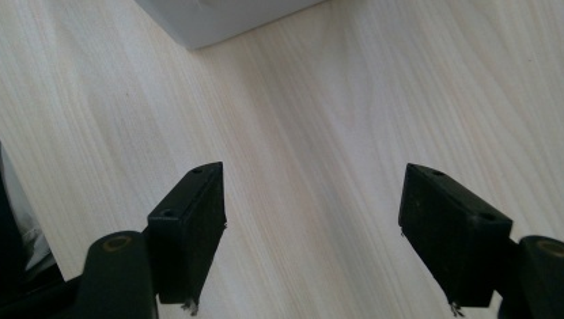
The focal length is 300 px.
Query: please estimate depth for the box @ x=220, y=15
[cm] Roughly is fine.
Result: 17 centimetres.
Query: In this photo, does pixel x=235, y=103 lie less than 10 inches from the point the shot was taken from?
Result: Yes
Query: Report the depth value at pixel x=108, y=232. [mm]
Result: The depth is 216 millimetres.
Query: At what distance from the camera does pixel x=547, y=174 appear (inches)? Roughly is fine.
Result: Maybe 9 inches.
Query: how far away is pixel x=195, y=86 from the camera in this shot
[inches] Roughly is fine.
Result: Roughly 8 inches.
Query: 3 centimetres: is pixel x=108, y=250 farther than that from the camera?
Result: Yes
